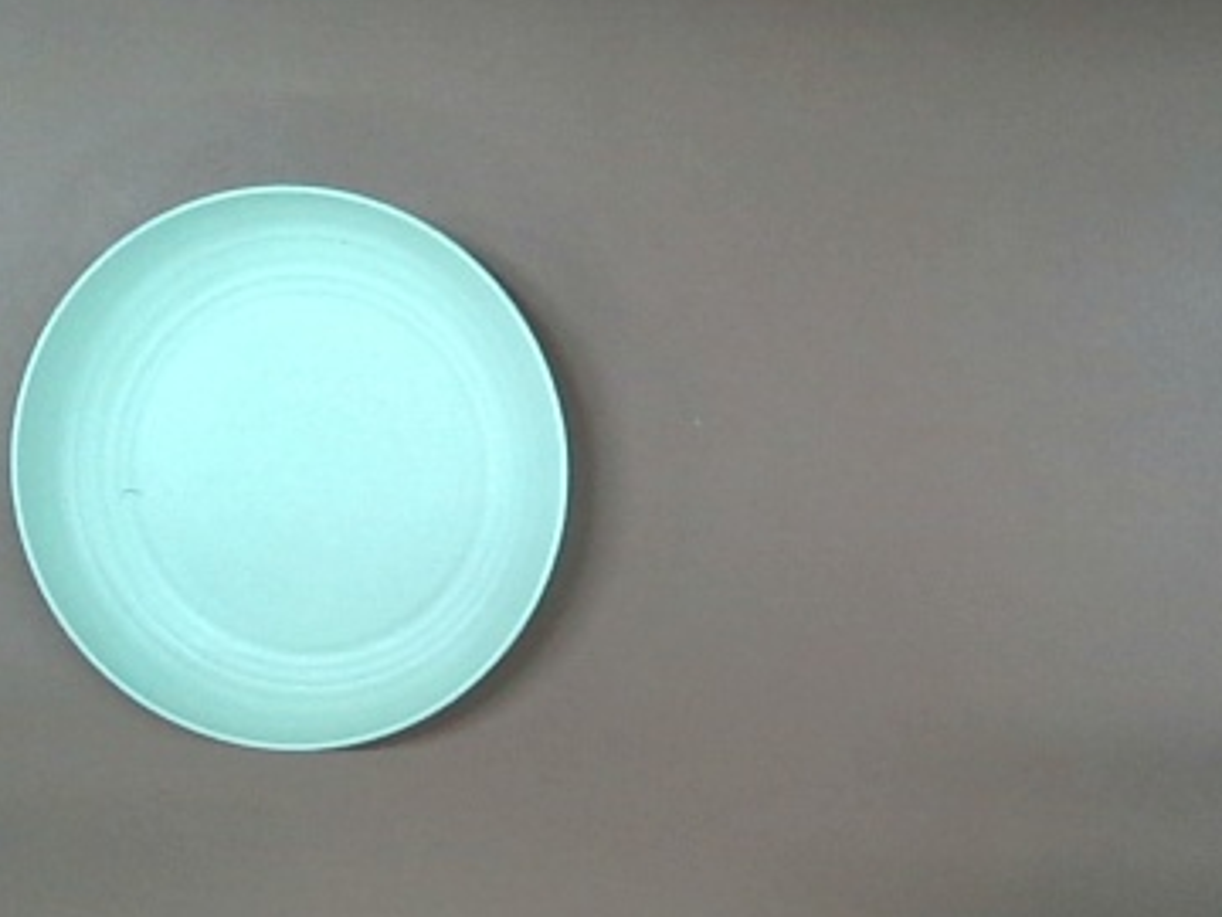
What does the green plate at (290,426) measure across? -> About 229 millimeters.
